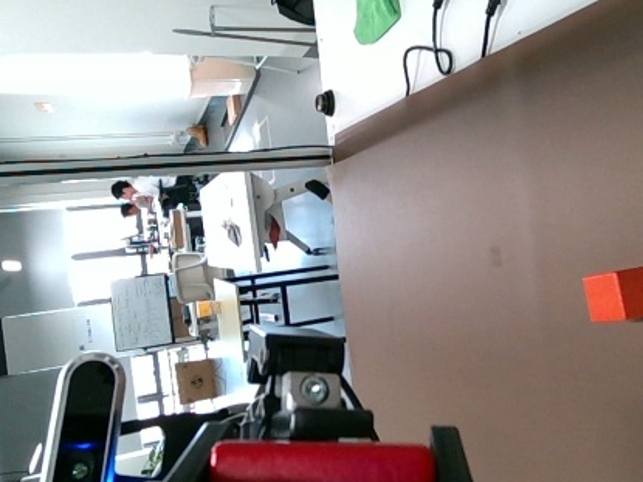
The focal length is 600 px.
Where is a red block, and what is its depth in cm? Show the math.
Pixel: (620, 295)
Edge pixels: (618, 272), (626, 319)
Size in the image = √((626 − 618)² + (319 − 272)²) = 48 px
Real size ≈ 4.7 cm
Distance = focal length × real size / size in the image = 600 × 4.7 / 48 = 58.8 cm
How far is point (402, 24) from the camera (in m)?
1.051
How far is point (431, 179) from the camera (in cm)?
100.7
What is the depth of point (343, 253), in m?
1.449
